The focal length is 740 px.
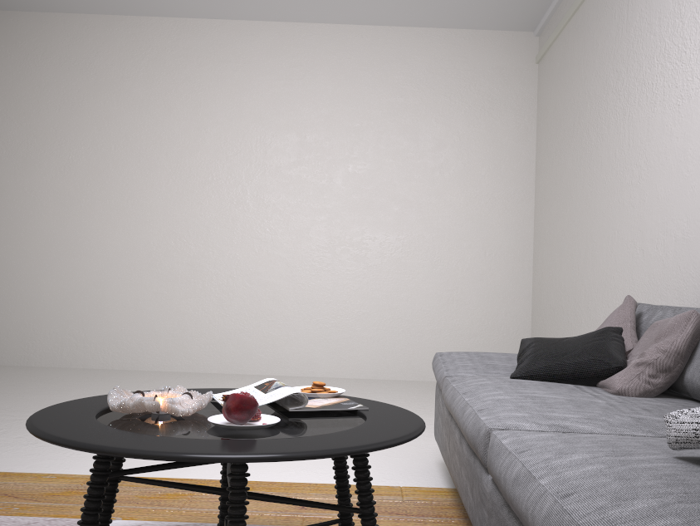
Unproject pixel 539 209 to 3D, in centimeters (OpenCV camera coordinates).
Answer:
(166, -47, 640)

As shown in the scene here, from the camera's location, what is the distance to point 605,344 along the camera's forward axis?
265cm

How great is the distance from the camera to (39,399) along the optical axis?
4.83m

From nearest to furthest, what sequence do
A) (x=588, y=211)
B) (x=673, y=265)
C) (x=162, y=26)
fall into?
(x=673, y=265), (x=588, y=211), (x=162, y=26)

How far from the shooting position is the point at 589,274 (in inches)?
192

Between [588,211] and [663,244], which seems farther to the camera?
[588,211]

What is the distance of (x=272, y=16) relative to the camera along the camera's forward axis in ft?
21.7

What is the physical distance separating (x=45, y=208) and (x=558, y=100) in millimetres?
4581

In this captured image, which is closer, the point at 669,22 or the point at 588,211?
the point at 669,22

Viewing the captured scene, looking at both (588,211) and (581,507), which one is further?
(588,211)

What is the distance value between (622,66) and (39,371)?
5152mm

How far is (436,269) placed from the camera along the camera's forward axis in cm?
661

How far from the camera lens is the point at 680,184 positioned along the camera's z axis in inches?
136

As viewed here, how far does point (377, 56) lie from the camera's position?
670 centimetres

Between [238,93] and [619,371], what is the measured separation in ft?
16.6

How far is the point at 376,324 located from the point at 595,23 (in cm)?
310

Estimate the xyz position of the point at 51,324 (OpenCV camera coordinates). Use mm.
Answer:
(-2668, 548, 6677)

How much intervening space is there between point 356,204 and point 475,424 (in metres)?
4.73

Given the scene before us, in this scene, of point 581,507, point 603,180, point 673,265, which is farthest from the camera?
point 603,180

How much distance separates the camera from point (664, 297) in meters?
3.60

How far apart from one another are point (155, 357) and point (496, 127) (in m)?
3.70

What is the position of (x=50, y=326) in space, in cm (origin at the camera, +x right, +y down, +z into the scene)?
(-268, 57, 668)

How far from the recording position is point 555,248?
5.78 metres
